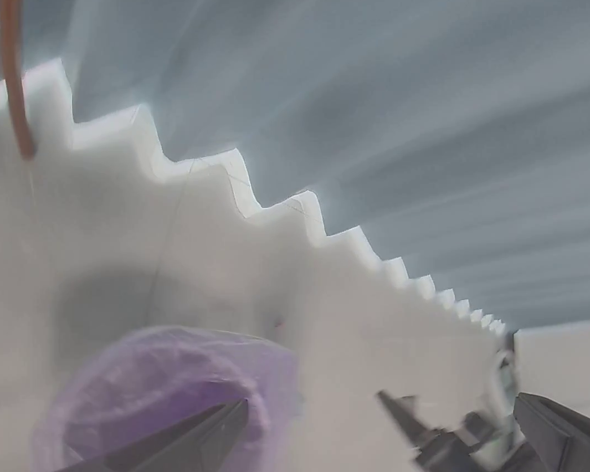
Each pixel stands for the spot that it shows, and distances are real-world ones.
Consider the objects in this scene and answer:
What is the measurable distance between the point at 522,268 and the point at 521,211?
34.8cm

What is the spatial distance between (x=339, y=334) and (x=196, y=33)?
0.700 metres

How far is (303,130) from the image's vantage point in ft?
1.619

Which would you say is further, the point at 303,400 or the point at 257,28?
the point at 303,400

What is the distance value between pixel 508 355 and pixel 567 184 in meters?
1.625

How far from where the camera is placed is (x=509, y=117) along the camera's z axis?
14.93 inches

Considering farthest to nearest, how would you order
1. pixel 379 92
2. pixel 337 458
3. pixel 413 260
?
pixel 413 260
pixel 337 458
pixel 379 92

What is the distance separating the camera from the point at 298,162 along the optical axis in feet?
1.735

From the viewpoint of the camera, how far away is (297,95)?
17.94 inches

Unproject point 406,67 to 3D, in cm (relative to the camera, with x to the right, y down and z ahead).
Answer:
(13.7, -23.0, 33.6)

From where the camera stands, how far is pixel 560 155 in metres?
0.337

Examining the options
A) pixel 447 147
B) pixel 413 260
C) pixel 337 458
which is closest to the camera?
pixel 447 147

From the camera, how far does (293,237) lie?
715 millimetres

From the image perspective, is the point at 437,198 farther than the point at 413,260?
No

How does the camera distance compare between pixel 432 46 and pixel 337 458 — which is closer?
pixel 432 46

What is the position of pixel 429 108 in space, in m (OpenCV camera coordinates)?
(0.168, -0.173, 0.336)

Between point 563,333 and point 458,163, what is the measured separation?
1826mm

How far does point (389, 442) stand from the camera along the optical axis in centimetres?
72.1

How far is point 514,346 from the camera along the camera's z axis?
1518 mm

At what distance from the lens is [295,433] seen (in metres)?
0.591

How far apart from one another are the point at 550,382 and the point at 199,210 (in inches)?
87.26

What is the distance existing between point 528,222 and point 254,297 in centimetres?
64.9

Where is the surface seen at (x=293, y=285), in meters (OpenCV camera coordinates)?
(-0.006, 0.116, 0.680)
